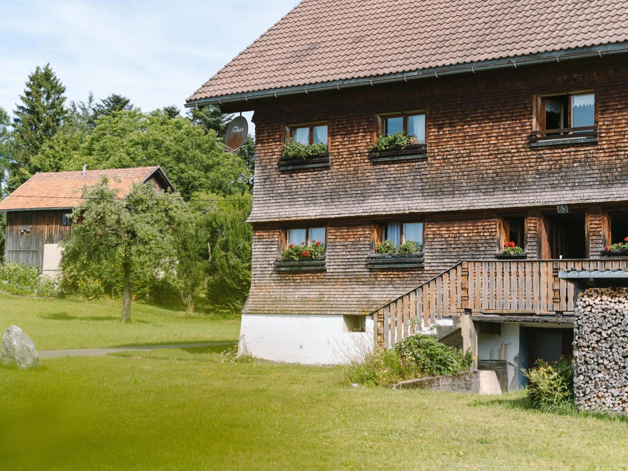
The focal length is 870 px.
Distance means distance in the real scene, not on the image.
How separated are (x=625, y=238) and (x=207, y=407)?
11.0m

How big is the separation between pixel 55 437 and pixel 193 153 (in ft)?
193

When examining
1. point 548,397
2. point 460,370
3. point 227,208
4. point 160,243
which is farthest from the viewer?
point 227,208

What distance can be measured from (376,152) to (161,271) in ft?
108

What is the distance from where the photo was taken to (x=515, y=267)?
18.7m

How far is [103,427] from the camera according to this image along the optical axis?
1180 cm

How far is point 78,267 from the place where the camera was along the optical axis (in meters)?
44.2

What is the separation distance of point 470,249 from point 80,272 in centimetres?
3436

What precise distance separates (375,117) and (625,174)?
6.73 meters

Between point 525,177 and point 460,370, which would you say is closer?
point 460,370

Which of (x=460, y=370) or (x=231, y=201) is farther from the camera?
(x=231, y=201)

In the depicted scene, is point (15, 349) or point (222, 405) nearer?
point (222, 405)

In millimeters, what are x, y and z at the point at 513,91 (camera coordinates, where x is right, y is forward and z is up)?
(4891, 21266, 3515)

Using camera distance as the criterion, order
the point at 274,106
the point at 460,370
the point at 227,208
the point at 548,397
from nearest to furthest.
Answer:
the point at 548,397 → the point at 460,370 → the point at 274,106 → the point at 227,208

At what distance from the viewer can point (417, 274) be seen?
2233 cm

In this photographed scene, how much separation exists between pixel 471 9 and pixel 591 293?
12666 millimetres

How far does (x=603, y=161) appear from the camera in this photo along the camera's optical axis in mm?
19953

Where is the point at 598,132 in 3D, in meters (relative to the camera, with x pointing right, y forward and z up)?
(6.58, 20.06, 2.38)

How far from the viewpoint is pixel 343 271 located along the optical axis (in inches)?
926

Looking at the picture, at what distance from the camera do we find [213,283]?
51.7m

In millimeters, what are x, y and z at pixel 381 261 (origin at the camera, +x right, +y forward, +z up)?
(1772, 22859, -690)

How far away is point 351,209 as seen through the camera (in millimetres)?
23328

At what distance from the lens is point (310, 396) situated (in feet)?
50.3
